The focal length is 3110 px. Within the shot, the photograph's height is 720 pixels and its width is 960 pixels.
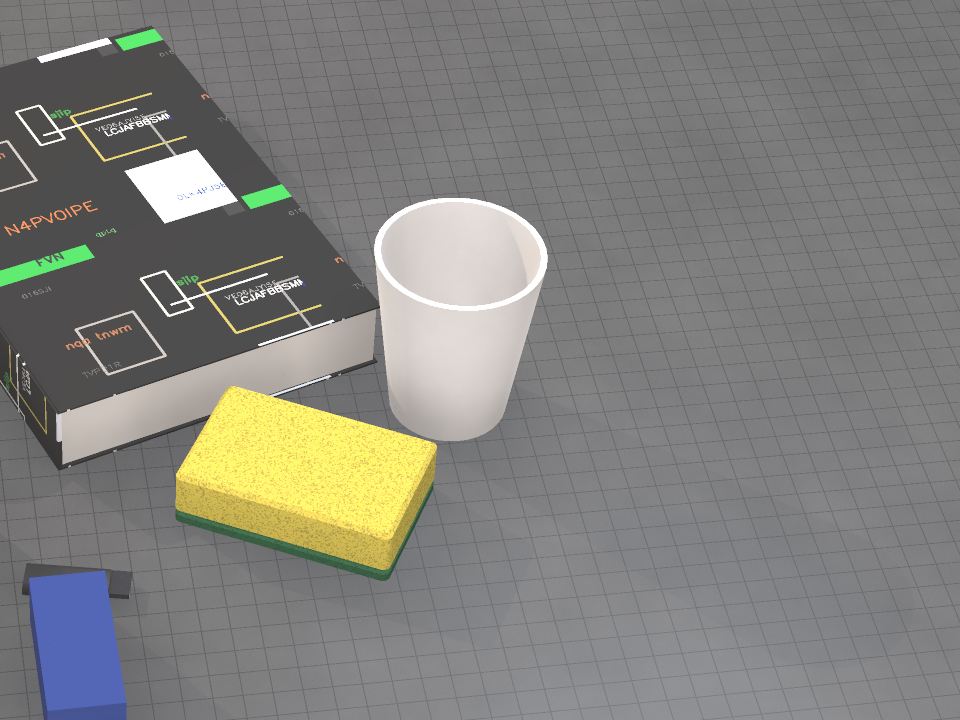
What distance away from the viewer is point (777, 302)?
1528 mm

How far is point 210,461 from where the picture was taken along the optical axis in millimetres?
1374

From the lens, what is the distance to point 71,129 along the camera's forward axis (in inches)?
60.21

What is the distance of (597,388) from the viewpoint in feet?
4.829

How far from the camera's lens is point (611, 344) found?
1.496 metres

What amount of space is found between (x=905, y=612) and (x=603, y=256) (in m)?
0.265

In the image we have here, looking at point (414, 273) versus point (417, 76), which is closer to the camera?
point (414, 273)

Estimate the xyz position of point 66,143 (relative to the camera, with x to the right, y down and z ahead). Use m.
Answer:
(-0.202, -0.106, 1.521)

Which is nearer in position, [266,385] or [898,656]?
[898,656]

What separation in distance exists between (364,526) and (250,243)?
0.187 m

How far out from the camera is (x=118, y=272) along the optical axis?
145.3 centimetres

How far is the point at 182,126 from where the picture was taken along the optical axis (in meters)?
1.538

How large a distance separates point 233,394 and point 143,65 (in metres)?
0.240

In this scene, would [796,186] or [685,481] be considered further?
[796,186]

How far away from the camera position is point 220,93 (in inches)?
63.70

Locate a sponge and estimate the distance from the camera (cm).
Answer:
(306, 482), 136.9 cm

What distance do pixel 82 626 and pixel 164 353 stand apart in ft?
0.536

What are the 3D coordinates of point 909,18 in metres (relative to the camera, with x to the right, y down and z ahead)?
(0.237, -0.188, 1.714)
